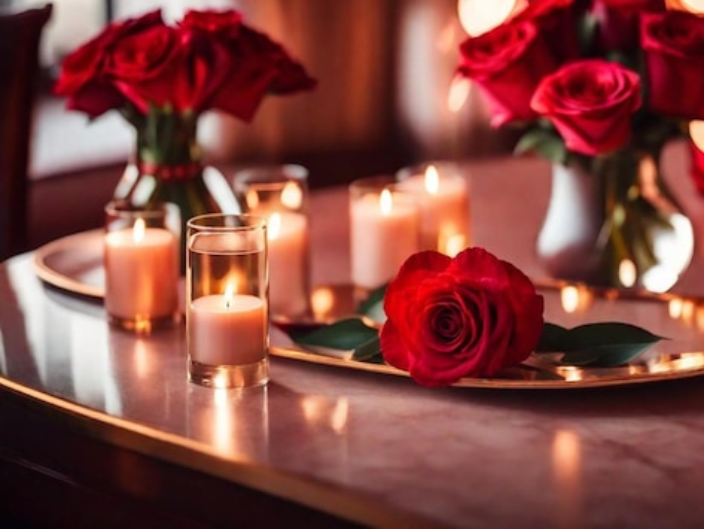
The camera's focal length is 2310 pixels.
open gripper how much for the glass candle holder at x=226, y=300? about 5cm
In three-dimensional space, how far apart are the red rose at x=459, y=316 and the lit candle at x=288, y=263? about 31cm
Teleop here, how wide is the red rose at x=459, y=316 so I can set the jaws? about 9cm
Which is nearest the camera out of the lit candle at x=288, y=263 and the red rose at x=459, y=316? the red rose
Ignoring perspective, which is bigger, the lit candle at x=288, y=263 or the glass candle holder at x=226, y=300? the glass candle holder
